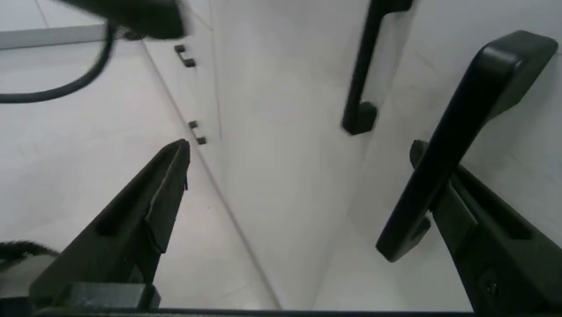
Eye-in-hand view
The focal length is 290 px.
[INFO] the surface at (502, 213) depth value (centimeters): 8
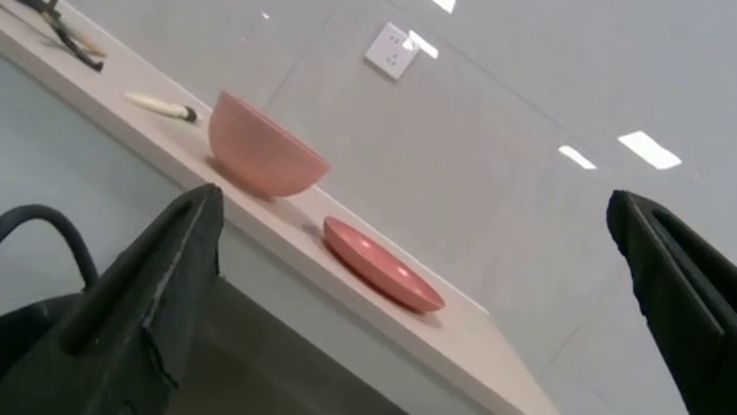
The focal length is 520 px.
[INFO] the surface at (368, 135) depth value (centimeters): 106
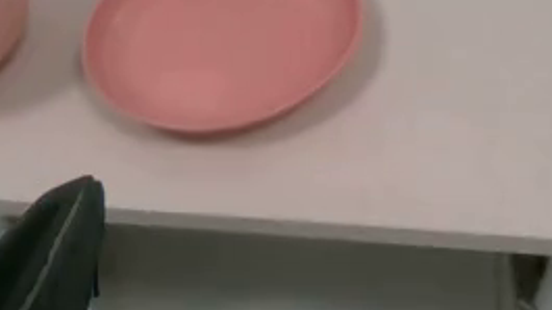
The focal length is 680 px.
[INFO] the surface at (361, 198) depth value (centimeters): 36
